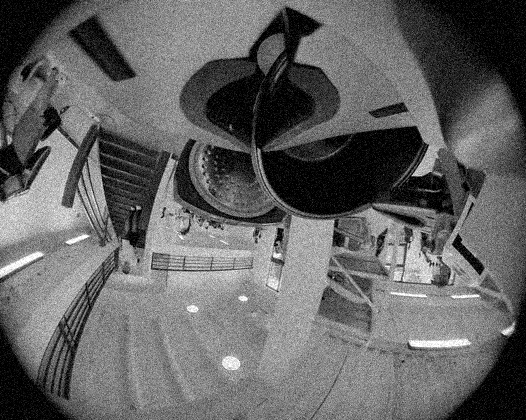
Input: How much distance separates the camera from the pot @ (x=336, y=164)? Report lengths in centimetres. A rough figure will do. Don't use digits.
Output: sixteen centimetres
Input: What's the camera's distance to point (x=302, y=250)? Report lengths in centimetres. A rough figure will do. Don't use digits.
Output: seventy-five centimetres
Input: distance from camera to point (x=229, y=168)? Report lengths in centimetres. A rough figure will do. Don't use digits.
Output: twenty-five centimetres
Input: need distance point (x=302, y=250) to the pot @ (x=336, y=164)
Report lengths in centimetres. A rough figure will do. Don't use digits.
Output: sixty-nine centimetres
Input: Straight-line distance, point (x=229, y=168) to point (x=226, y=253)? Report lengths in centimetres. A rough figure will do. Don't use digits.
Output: six hundred fifty-six centimetres
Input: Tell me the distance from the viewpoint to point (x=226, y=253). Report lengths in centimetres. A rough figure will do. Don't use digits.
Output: six hundred nineteen centimetres
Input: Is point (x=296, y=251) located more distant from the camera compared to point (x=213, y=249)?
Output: no
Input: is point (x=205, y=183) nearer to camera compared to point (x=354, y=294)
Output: yes
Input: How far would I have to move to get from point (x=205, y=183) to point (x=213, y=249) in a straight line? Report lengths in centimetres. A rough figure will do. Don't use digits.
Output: six hundred twenty-six centimetres
